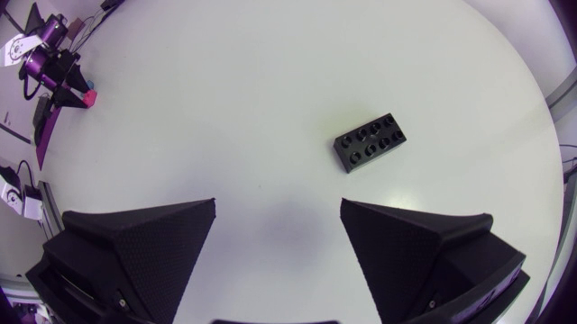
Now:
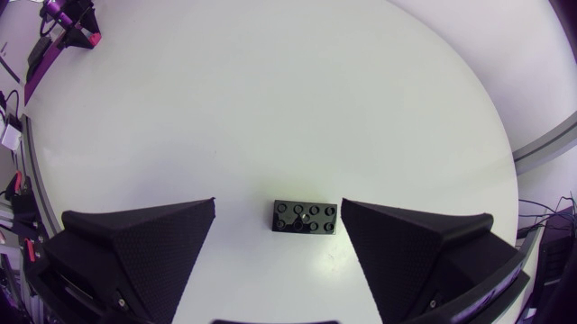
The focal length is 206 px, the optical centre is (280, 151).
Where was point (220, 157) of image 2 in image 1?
[267, 192]
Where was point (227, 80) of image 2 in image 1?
[249, 95]
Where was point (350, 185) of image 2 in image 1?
[419, 187]
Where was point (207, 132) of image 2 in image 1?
[244, 164]
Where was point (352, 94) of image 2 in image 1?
[393, 77]
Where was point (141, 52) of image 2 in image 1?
[142, 88]
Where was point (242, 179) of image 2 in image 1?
[300, 211]
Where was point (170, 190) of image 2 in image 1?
[218, 241]
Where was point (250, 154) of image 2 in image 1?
[302, 179]
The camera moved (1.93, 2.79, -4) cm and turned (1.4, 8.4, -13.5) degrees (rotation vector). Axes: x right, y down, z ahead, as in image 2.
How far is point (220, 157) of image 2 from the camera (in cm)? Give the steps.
Same point in image 1: (267, 192)
Lens distortion: small
Without the rotation = (267, 192) rotated by (-1.4, -8.4, 13.5) degrees = (226, 190)
Shift in y = 190 − 157 = 33 px
Pixels from centre = 190 − 151 = 39 px
Depth = (focal length × move down − pixels from centre × move ahead) / shift = (206 × 2.79 − 39 × (-4)) / 33 = (574.74 − (-156)) / 33 = 730.74 / 33 = 22.1 cm
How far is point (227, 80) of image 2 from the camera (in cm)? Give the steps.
Same point in image 1: (249, 95)
Lens distortion: small
Without the rotation = (249, 95) rotated by (-1.4, -8.4, 13.5) degrees = (232, 89)
Shift in y = 89 − 80 = 9 px, too small to triangulate
Estimated depth ≈ 25.9 cm
